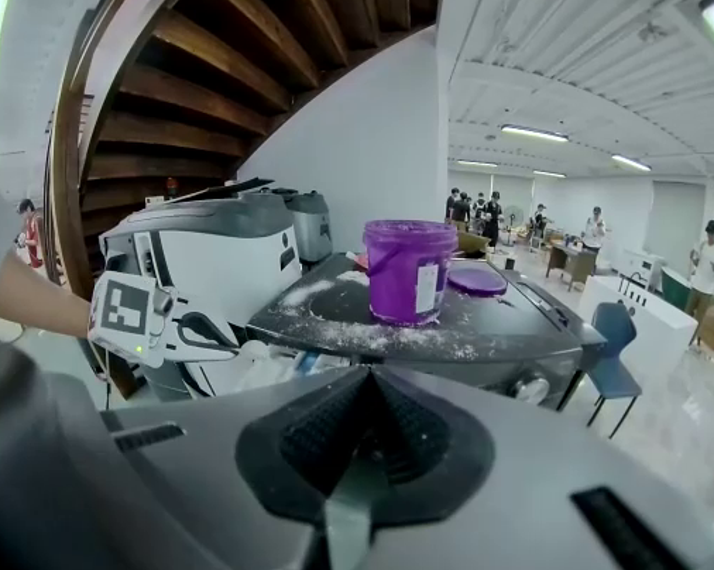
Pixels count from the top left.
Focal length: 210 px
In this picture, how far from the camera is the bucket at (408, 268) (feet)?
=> 1.0 feet
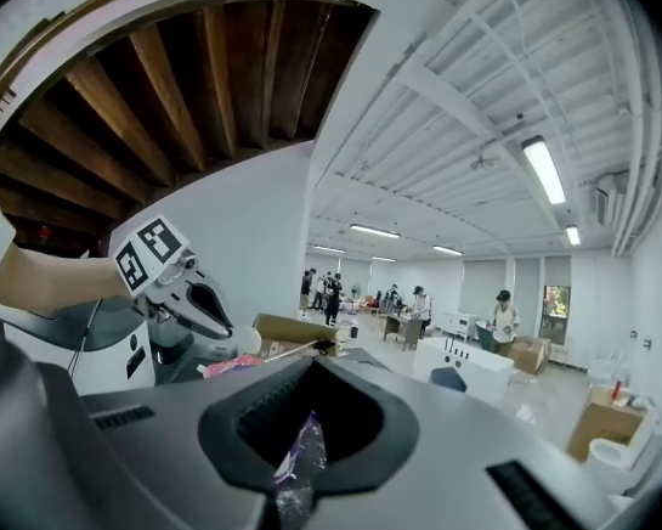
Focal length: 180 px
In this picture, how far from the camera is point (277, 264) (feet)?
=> 5.2 feet
